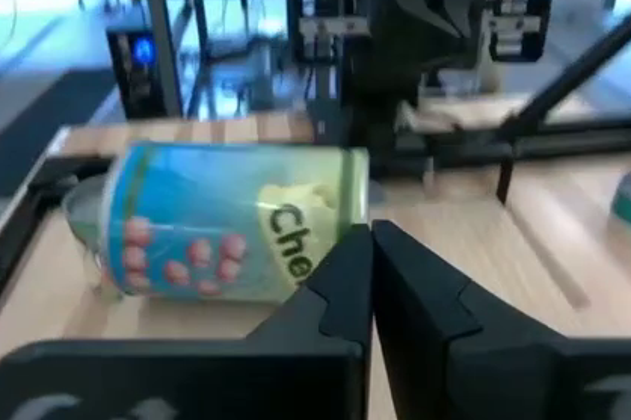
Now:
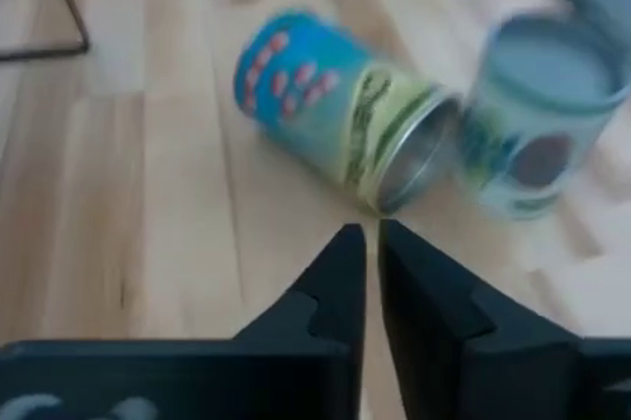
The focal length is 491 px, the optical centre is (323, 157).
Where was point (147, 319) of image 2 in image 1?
out of view
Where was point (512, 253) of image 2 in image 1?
out of view
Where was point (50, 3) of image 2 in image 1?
hidden
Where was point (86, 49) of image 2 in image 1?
hidden
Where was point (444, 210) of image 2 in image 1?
out of view
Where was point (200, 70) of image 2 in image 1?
hidden
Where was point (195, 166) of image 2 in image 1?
out of view
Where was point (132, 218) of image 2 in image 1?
out of view
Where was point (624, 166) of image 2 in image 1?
out of view
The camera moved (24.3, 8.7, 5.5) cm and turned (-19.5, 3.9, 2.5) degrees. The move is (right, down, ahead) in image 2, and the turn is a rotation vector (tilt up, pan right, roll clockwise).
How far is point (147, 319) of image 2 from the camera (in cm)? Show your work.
In image 1: out of view, so can't triangulate
Depth: about 21.6 cm
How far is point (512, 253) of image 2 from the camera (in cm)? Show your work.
In image 1: out of view, so can't triangulate
Depth: about 23.9 cm
